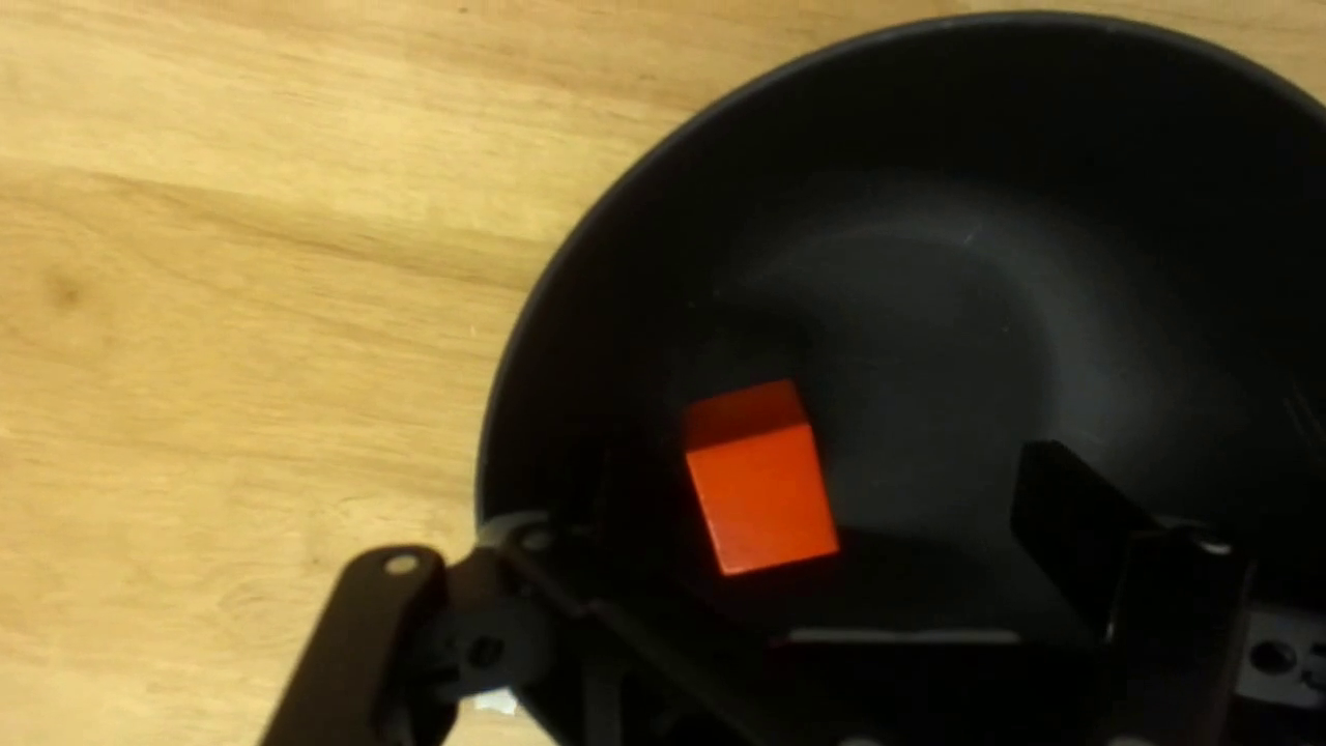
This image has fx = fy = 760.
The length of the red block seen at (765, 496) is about 1.7 inches.
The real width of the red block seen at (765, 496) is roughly 1.1 inches.
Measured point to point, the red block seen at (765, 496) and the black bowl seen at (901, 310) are 2.3 inches apart.
